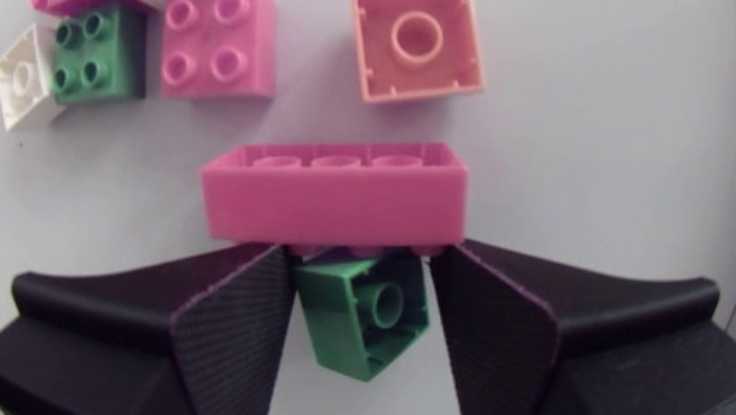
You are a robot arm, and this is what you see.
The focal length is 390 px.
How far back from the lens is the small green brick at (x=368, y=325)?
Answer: ~3.6 in.
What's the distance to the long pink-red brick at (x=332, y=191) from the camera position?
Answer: ~3.1 in.
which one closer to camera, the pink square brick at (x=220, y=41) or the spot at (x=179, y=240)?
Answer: The pink square brick at (x=220, y=41).
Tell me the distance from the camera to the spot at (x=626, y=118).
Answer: ~4.4 in.
